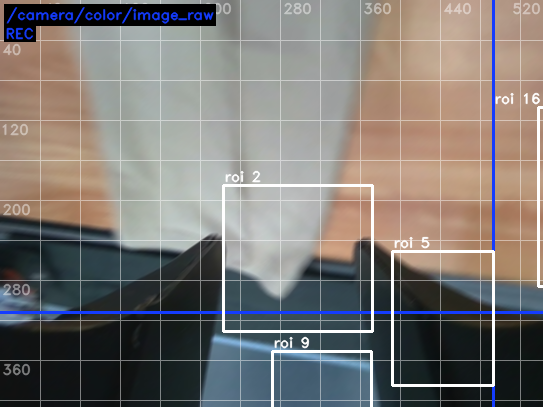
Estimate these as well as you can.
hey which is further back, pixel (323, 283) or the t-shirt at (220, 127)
pixel (323, 283)
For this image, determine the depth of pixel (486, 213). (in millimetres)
262
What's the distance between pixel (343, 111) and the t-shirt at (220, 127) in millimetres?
97
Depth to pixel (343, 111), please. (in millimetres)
253
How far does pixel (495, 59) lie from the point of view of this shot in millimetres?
208
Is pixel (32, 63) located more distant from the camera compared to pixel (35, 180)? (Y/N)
N
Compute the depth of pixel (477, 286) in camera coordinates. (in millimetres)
300
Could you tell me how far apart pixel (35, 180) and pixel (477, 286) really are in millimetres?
439
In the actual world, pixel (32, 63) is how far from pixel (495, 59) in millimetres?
347
